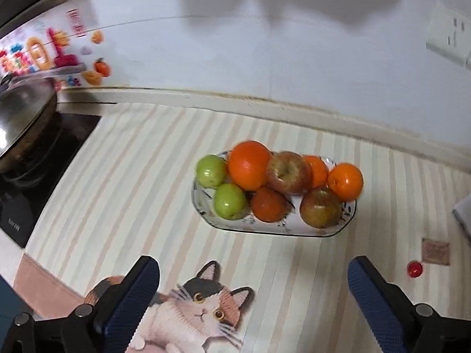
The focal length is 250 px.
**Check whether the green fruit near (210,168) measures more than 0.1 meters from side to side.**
no

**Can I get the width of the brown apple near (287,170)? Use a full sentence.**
The true width of the brown apple near (287,170) is 0.065 meters.

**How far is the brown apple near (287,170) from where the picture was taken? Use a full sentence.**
Looking through the camera, the brown apple near (287,170) is about 0.346 meters away.

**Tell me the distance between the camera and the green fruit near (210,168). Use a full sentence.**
From the viewpoint of this photo, the green fruit near (210,168) is 0.390 meters away.

